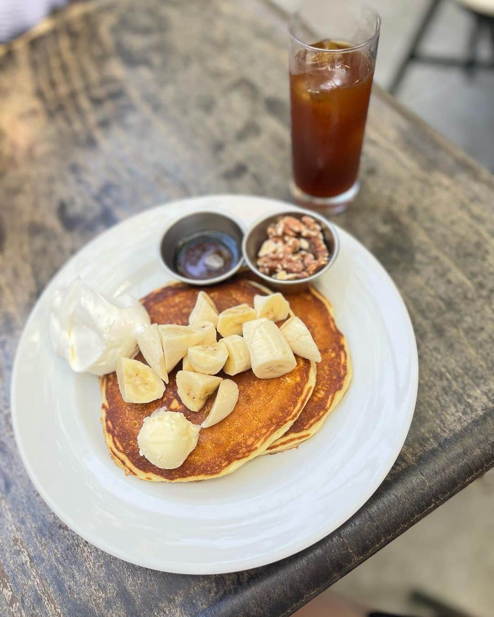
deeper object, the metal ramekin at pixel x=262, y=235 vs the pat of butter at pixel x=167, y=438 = the metal ramekin
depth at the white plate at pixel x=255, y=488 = 46.2 cm
